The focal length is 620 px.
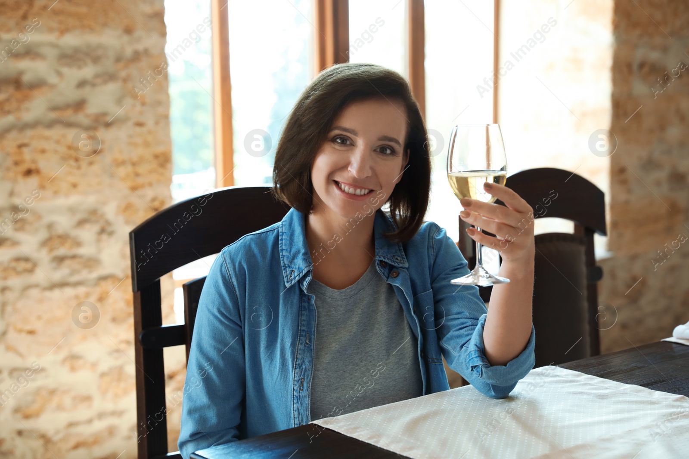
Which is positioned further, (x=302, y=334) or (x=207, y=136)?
(x=207, y=136)

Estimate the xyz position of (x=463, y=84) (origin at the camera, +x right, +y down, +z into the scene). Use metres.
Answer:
(0.58, -0.71, 3.00)

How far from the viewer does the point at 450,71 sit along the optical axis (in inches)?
116

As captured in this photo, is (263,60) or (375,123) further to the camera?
(263,60)

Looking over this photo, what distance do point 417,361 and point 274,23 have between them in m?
1.69

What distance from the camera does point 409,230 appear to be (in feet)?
4.31

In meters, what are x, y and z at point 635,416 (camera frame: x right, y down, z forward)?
(0.41, 0.26, 0.86)

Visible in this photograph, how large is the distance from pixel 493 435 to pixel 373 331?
44cm

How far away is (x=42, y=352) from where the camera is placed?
1.78 m

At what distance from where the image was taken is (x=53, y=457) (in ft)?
6.03

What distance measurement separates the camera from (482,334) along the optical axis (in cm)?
105

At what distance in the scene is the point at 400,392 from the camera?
119 centimetres

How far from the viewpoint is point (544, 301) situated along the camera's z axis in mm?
1552

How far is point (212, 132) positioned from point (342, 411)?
5.09 ft

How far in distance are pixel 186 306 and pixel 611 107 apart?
94.1 inches

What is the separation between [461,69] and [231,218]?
6.85 feet

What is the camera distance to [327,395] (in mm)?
1137

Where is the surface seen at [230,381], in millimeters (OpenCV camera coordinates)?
(-205, 273, 1103)

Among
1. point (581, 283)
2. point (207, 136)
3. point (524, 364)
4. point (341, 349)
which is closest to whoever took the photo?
point (524, 364)

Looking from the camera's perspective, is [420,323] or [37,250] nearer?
[420,323]

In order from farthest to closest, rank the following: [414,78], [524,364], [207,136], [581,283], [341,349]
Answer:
[414,78], [207,136], [581,283], [341,349], [524,364]

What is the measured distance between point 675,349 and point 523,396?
431 millimetres

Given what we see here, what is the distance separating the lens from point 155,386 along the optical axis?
1075mm
